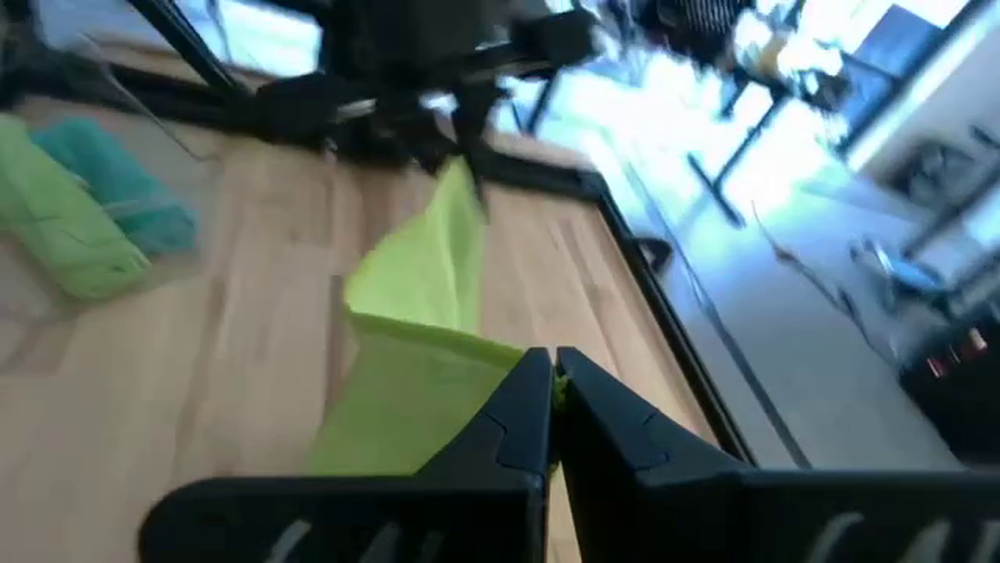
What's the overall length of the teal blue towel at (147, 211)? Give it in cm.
about 16.0 centimeters
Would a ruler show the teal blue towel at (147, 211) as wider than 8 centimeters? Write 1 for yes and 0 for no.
0
